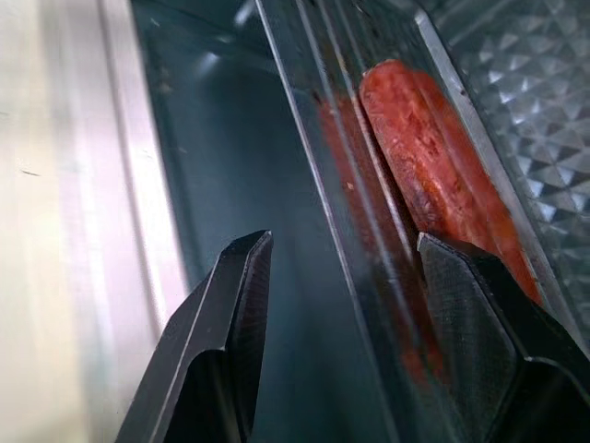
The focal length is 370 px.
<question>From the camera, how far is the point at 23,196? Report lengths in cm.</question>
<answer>approximately 12.4 cm</answer>
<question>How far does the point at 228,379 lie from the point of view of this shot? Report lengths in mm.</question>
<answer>approximately 61 mm</answer>
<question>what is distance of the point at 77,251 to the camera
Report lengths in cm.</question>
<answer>approximately 12.6 cm</answer>
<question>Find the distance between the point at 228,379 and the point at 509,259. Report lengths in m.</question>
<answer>approximately 0.092 m</answer>
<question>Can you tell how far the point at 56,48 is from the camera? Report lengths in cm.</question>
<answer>approximately 15.4 cm</answer>
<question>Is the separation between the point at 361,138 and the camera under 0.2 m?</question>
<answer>yes</answer>
